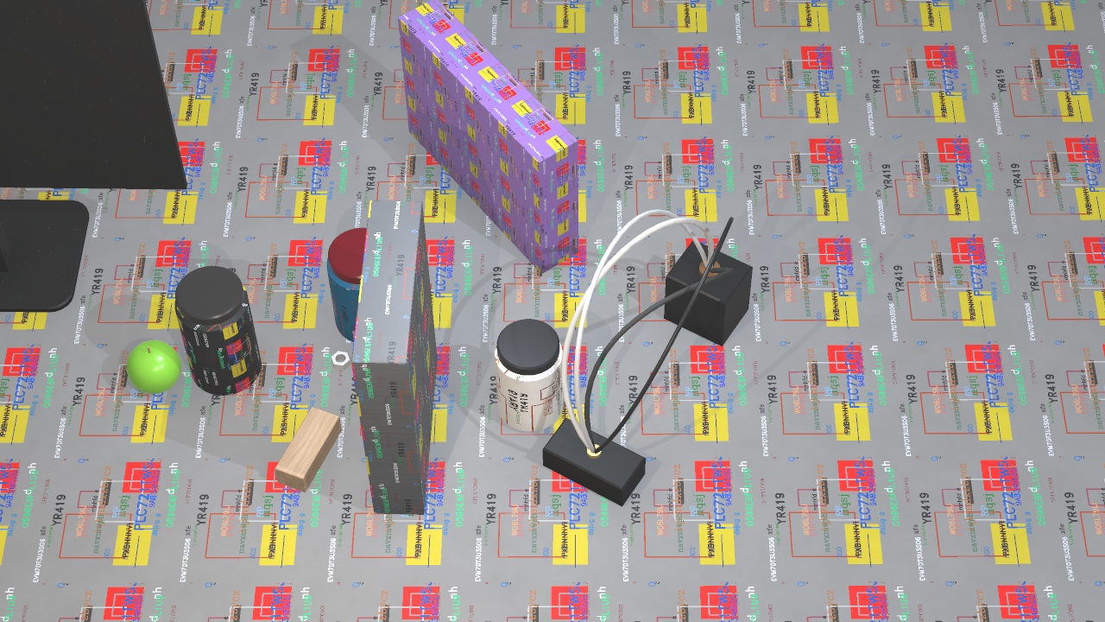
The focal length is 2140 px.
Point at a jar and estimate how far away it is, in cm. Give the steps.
Pixel: (528, 375)
Edges: (495, 375), (560, 375)
Span in pixels = 560 - 495 = 65 px
Actual span ~ 7.2 cm
Distance from the camera = focal length * actual span / span in pixels = 2140 * 7.2 / 65 = 237.0 cm
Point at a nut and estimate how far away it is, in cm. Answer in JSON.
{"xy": [338, 357], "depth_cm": 251.9}
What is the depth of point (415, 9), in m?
2.578
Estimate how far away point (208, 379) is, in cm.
246.5
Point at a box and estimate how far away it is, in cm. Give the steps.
Pixel: (490, 135)
Edges: (400, 36), (578, 227)
Span in pixels = sqrt((578 - 400)**2 + (227 - 36)**2) = 261 px
Actual span ~ 31.9 cm
Distance from the camera = focal length * actual span / span in pixels = 2140 * 31.9 / 261 = 261.6 cm
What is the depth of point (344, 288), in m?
2.449
